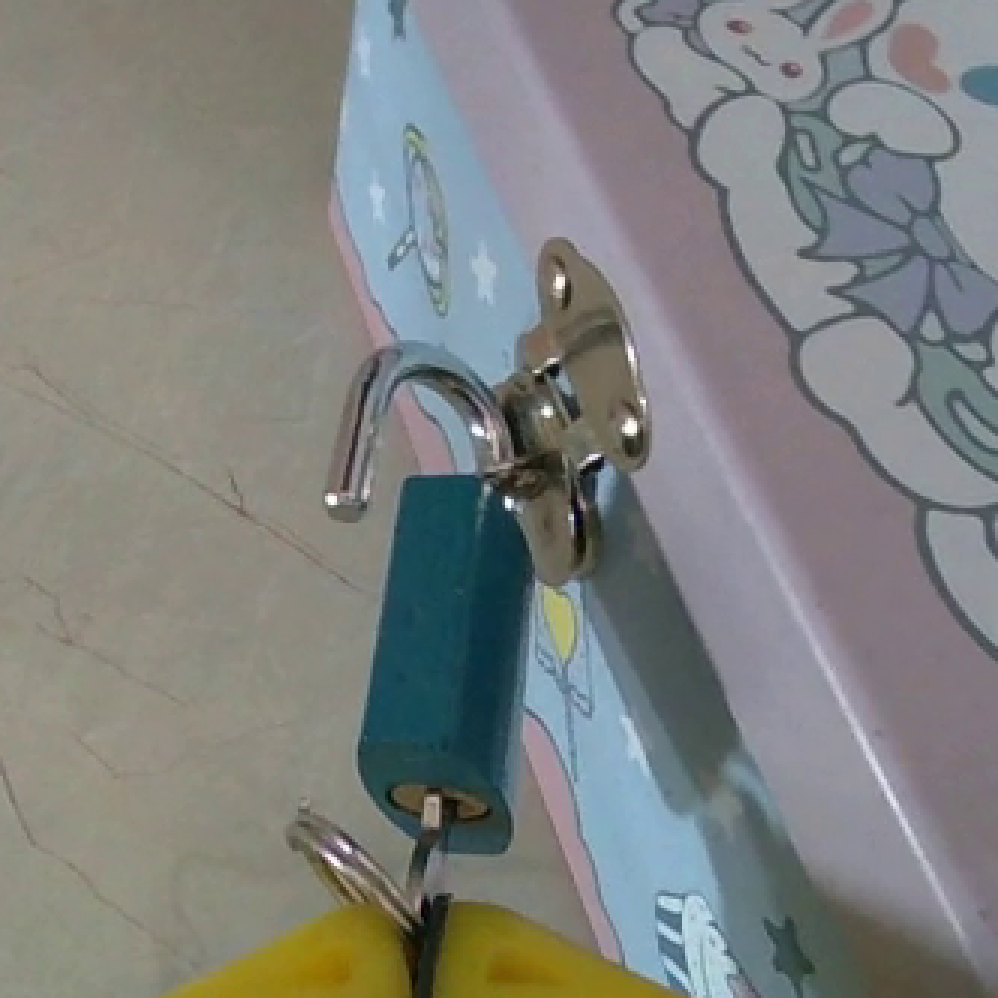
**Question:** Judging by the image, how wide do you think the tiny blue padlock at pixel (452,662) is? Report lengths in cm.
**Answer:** From the image, the width of the tiny blue padlock at pixel (452,662) is estimated at 1.3 centimeters.

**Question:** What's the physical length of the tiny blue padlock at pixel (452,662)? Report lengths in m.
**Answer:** The estimated length of the tiny blue padlock at pixel (452,662) is 0.027 meters.

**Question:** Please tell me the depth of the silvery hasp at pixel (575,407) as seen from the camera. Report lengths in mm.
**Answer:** The depth of the silvery hasp at pixel (575,407) is 104 millimeters.

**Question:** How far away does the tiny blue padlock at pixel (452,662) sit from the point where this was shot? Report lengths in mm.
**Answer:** Relative to the camera, the tiny blue padlock at pixel (452,662) sits at a depth of 92 millimeters.

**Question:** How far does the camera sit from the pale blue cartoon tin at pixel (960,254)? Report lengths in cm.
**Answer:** The pale blue cartoon tin at pixel (960,254) sits 10.0 centimeters from the camera.

